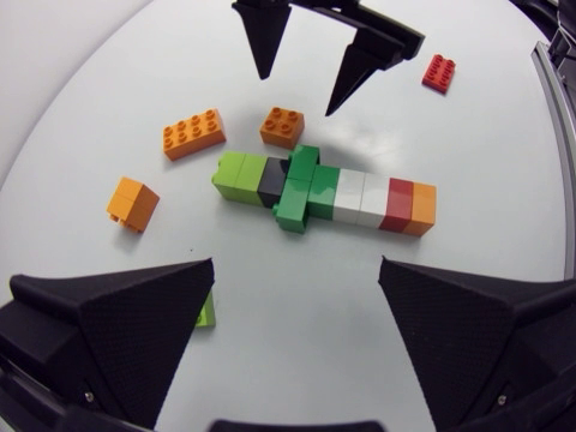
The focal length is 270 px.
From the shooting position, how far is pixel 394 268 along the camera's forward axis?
0.328 ft

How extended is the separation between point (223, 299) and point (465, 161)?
0.25 m

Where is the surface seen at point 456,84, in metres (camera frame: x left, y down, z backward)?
(-0.206, -0.156, -0.257)

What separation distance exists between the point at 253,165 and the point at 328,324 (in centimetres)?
13.5

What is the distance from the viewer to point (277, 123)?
0.24 m

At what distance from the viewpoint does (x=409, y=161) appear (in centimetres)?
22.9

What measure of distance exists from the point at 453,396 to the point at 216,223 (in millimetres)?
212

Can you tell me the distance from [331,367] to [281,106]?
0.25 metres

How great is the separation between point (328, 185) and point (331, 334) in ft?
0.36

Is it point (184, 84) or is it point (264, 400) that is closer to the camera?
point (264, 400)

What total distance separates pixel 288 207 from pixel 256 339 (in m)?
0.10

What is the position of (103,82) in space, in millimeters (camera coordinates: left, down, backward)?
(325, -225, -352)

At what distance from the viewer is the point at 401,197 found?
0.608 feet

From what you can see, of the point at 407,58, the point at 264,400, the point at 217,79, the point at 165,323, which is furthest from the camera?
the point at 217,79

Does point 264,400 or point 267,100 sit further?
point 267,100

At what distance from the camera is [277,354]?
0.19 metres

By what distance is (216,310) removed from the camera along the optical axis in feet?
0.67

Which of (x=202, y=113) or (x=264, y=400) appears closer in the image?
(x=264, y=400)

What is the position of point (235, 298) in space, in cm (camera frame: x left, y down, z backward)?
(4.1, 6.5, -20.6)

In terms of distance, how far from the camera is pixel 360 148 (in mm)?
240

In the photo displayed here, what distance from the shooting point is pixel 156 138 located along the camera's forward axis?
0.909 ft

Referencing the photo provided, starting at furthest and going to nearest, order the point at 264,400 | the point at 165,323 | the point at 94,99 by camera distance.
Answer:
the point at 94,99 > the point at 264,400 > the point at 165,323

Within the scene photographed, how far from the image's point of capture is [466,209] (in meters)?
0.21
